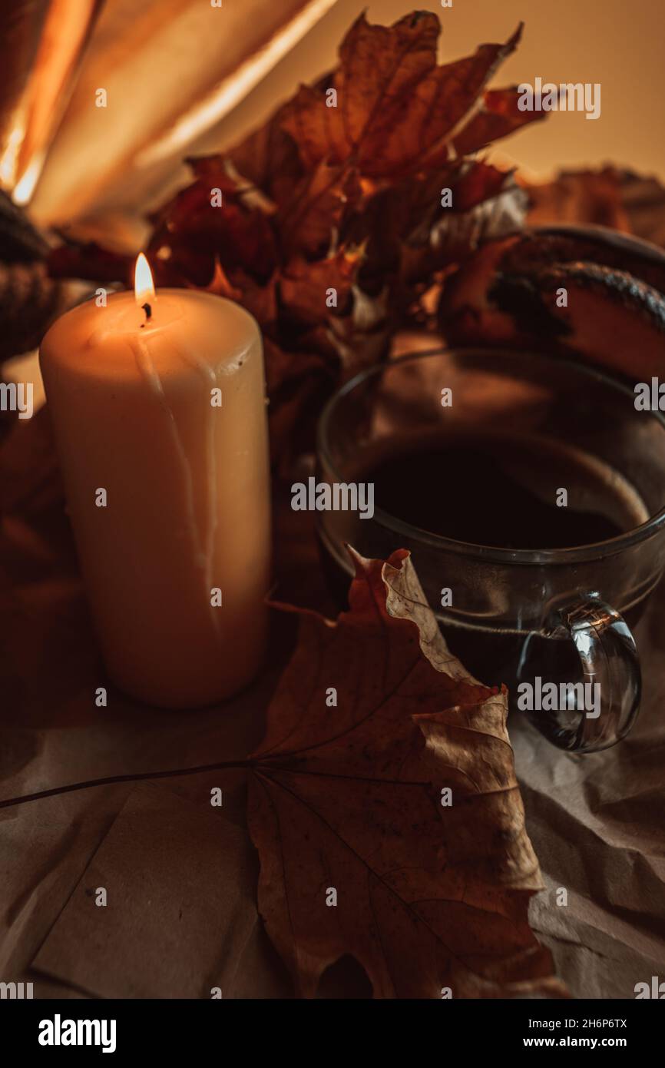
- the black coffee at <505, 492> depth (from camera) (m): 0.423
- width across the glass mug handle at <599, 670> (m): 0.031
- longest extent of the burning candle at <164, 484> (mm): 121
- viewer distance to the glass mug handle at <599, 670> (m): 0.352
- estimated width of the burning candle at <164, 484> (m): 0.054
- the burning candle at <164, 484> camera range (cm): 35.6
